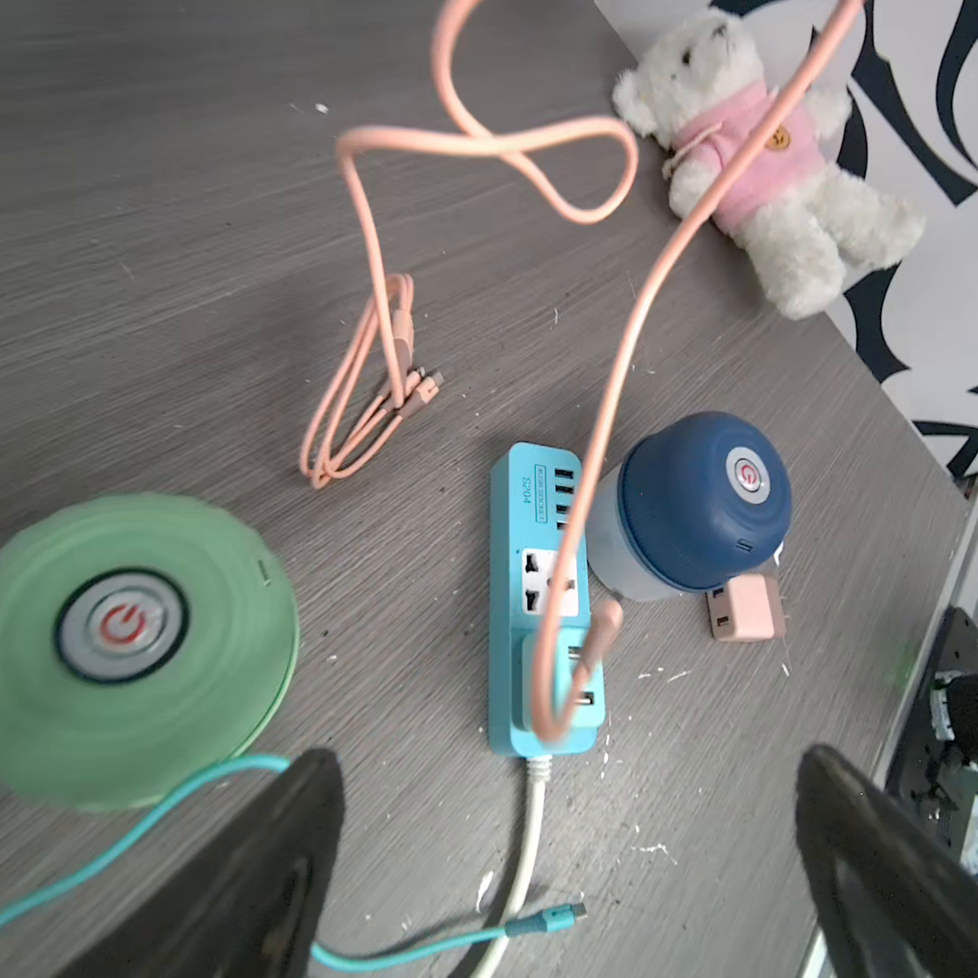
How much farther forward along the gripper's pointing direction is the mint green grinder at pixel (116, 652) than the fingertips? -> About 0.044 m.
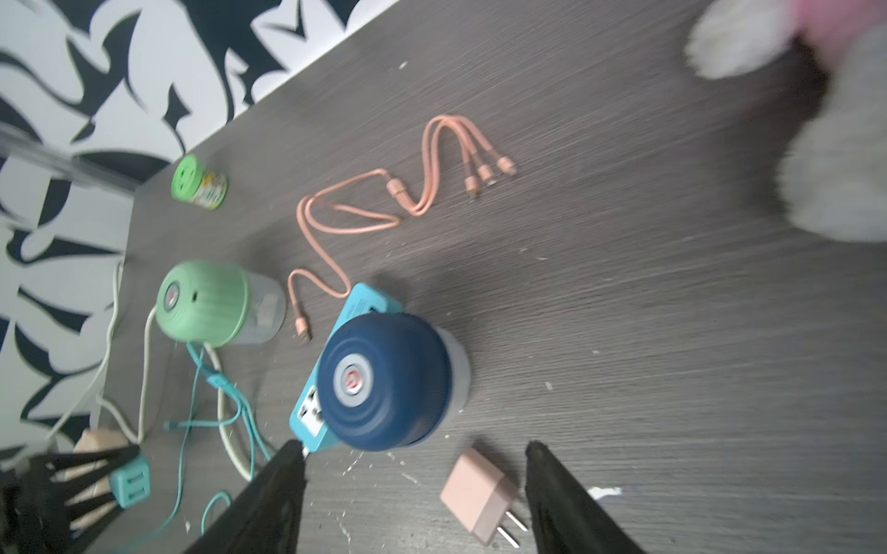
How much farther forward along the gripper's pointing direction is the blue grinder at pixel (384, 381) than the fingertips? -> About 0.075 m.
